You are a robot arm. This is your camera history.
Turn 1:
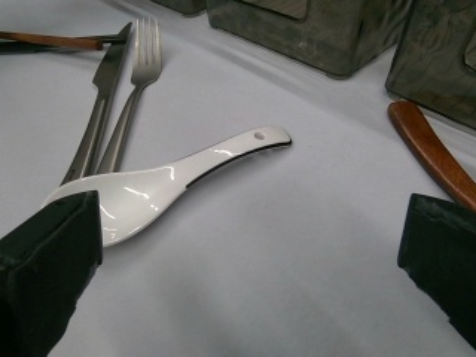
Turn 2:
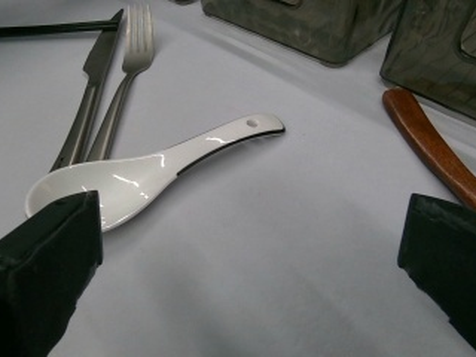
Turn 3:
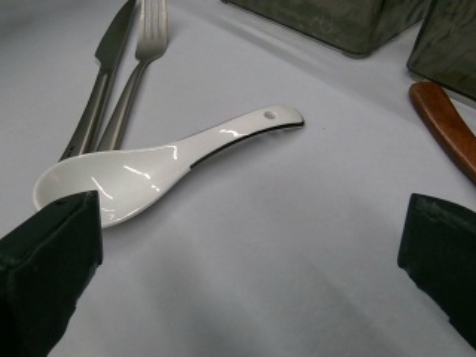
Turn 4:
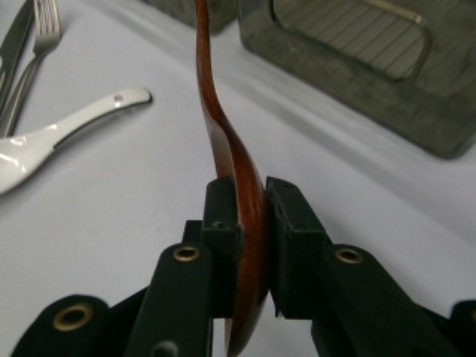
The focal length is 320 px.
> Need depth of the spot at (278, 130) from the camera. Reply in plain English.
Looking through the camera, the spot at (278, 130) is about 18.6 cm away.
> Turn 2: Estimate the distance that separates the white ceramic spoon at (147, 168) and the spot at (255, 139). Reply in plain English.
As the crow flies, the white ceramic spoon at (147, 168) to the spot at (255, 139) is 6.2 cm.
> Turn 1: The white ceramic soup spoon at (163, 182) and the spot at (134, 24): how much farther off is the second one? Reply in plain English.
Relative to the white ceramic soup spoon at (163, 182), the spot at (134, 24) is further back by 15.5 cm.
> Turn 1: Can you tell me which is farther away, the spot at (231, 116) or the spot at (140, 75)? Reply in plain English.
Of the spot at (231, 116) and the spot at (140, 75), the more remote from the camera is the spot at (140, 75).
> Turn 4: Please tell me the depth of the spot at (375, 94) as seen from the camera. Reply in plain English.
Relative to the camera, the spot at (375, 94) sits at a depth of 16.7 cm.
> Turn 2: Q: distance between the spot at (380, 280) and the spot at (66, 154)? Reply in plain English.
The straight-line distance between the spot at (380, 280) and the spot at (66, 154) is 17.1 cm.
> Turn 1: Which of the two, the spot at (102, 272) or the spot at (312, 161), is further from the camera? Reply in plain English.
Of the spot at (102, 272) and the spot at (312, 161), the one with the larger depth is the spot at (312, 161).
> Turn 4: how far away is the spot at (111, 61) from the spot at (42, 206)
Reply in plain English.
From the spot at (42, 206) to the spot at (111, 61) it is 12.2 cm.
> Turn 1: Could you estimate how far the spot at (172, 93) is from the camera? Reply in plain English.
Looking through the camera, the spot at (172, 93) is about 23.1 cm away.
